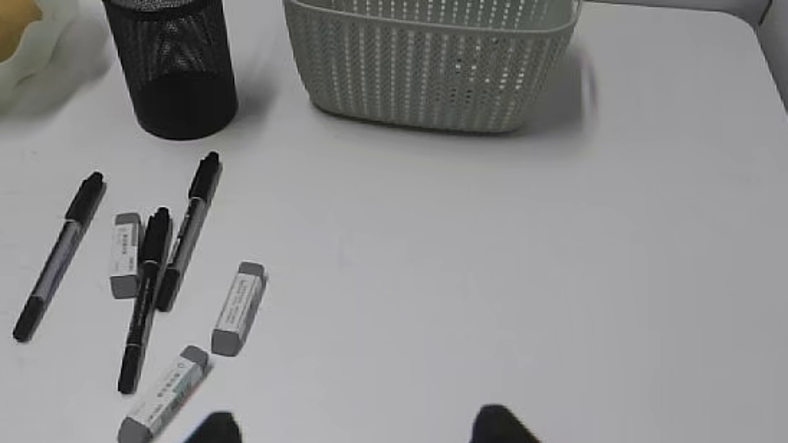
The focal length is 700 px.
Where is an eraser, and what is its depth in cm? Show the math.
Pixel: (236, 308)
Edge pixels: (223, 303), (255, 316)
Span in the image = √((255 - 223)² + (316 - 303)²) = 35 px
True span ≈ 1.9 cm
Distance from the camera = focal length × true span / span in the image = 700 × 1.9 / 35 = 38.0 cm
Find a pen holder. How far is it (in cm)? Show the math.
Pixel: (170, 65)
Edge pixels: (123, 74), (228, 57)
Span in the image = √((228 - 123)² + (74 - 57)²) = 106 px
True span ≈ 6.9 cm
Distance from the camera = focal length × true span / span in the image = 700 × 6.9 / 106 = 45.6 cm
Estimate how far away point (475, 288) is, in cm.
42.1
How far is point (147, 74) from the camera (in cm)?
46.2
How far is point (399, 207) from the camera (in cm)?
46.2
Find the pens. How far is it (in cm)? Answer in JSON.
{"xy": [55, 259], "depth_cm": 42.4}
